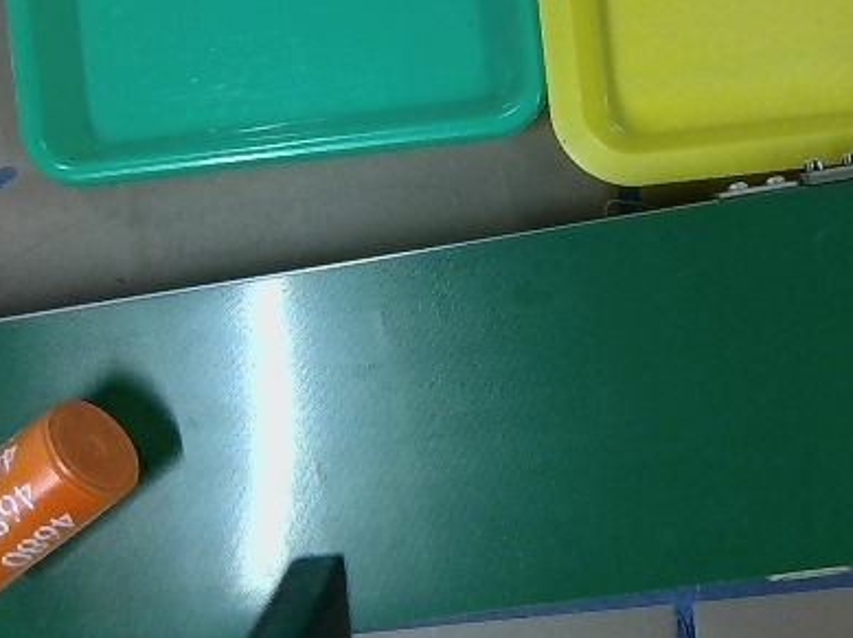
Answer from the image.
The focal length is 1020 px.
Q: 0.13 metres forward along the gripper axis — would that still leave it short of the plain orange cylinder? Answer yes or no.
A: Yes.
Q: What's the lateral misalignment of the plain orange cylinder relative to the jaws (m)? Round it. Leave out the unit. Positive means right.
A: -0.21
